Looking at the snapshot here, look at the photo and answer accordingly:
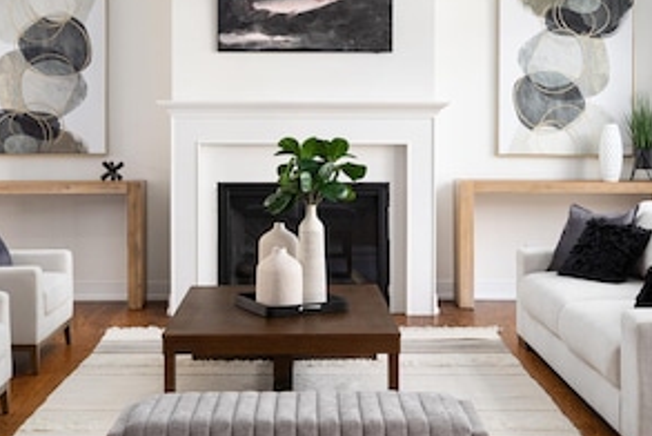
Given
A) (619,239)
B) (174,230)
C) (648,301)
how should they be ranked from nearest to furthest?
(648,301) → (619,239) → (174,230)

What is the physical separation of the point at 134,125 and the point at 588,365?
379 centimetres

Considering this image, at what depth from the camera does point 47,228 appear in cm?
713

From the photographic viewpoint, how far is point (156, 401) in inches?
125

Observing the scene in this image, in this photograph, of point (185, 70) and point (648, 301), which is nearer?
point (648, 301)

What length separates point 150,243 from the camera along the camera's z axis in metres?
7.16

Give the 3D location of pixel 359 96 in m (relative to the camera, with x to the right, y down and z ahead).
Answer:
(0.21, -0.78, 6.66)

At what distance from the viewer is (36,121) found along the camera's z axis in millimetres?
6994

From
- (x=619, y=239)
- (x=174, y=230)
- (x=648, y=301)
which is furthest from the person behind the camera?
(x=174, y=230)

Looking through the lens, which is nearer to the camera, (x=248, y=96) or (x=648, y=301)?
(x=648, y=301)

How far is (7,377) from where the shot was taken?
4.42 m

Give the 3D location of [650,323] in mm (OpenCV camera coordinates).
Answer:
(1156, 372, 3781)

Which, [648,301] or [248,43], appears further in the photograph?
[248,43]

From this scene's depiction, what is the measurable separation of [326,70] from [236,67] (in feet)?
1.87

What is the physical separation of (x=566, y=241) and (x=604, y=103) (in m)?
1.78

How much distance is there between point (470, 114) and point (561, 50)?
0.76 meters

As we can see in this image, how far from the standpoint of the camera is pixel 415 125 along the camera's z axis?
659 cm

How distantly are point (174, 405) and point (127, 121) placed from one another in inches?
166

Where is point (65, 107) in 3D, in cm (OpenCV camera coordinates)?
(-176, -74, 699)

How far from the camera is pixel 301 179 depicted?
4538 millimetres

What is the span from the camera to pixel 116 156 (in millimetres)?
7061

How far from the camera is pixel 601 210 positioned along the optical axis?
23.4 ft

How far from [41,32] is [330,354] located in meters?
3.87
